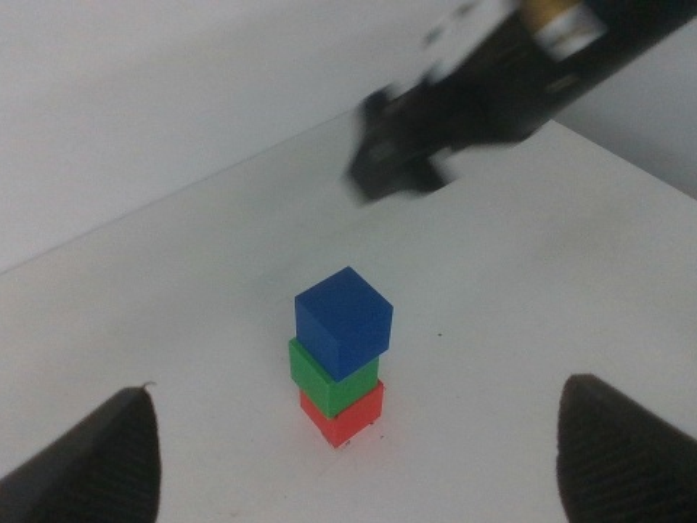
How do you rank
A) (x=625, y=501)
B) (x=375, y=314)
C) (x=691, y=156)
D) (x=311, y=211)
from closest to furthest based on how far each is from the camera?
(x=625, y=501), (x=375, y=314), (x=311, y=211), (x=691, y=156)

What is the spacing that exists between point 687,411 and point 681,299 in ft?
0.44

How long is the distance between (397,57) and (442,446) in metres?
0.56

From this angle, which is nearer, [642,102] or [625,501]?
[625,501]

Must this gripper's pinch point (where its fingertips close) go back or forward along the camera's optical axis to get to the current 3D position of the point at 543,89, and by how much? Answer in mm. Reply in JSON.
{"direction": "forward", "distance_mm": 177}

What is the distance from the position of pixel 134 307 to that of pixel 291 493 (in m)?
0.26

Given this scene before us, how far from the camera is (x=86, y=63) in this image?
2.040ft

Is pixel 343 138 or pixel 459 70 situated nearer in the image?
pixel 459 70

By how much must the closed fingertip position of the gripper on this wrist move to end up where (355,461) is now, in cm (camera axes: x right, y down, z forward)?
(0.4, 13.4, 42.4)

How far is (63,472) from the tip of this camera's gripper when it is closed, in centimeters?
5.1

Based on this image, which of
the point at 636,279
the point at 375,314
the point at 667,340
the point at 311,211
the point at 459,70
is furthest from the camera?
the point at 311,211

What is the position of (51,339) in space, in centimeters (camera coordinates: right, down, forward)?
(-28.5, 7.5, 62.7)

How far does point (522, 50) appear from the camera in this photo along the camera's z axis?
0.28 m

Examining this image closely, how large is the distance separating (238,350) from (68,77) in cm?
30.4

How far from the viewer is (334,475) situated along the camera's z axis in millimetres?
534

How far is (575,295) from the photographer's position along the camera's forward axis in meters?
0.67

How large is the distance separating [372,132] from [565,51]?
0.329 feet

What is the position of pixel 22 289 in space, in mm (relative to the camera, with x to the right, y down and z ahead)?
(-334, 29, 670)

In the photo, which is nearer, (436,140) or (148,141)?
(436,140)

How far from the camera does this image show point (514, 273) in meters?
0.69

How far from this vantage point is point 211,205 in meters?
0.77

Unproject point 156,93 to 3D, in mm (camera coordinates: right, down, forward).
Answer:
(-203, -177, 693)

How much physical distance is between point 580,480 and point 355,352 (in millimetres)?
358

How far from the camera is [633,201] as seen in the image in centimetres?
77.2

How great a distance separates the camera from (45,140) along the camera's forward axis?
637 mm

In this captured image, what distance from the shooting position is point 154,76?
26.79 inches

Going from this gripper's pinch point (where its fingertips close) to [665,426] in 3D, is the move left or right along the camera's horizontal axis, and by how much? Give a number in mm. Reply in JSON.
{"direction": "right", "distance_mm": 45}
